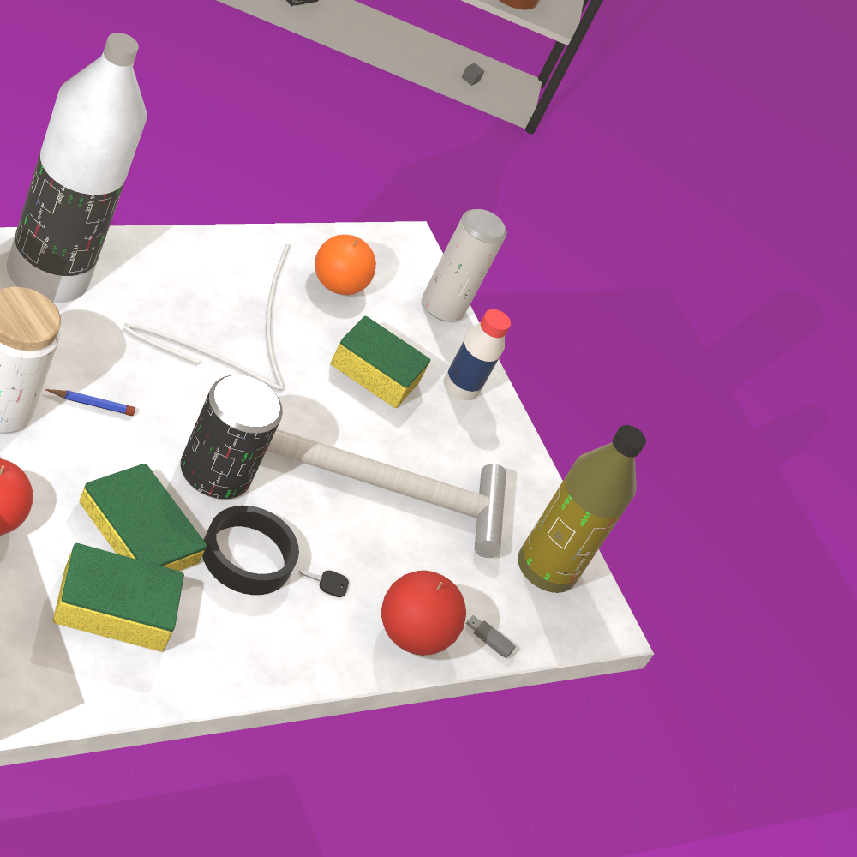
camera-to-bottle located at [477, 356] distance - 7ft
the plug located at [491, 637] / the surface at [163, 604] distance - 1ft
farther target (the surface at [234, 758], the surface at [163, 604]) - The surface at [234, 758]
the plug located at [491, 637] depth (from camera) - 7ft
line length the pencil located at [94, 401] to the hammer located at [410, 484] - 1ft
